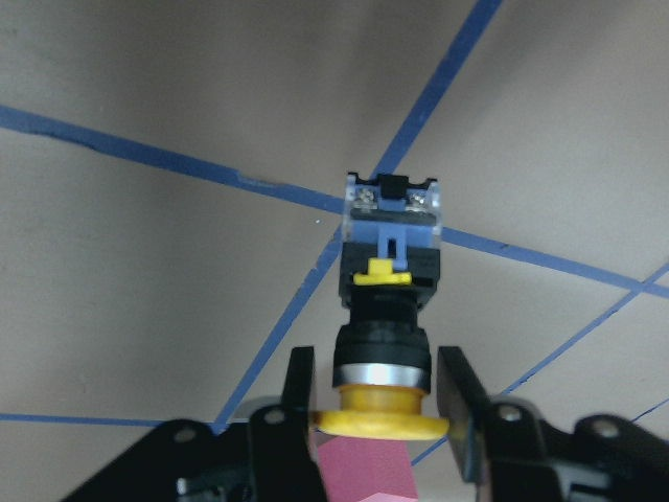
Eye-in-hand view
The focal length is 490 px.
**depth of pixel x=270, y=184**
roughly 22.9 cm

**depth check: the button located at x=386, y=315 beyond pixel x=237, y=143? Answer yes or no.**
no

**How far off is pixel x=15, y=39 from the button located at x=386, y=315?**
roughly 15.5 cm

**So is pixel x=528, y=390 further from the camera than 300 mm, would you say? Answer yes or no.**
yes

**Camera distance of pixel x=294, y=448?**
roughly 9.2 cm

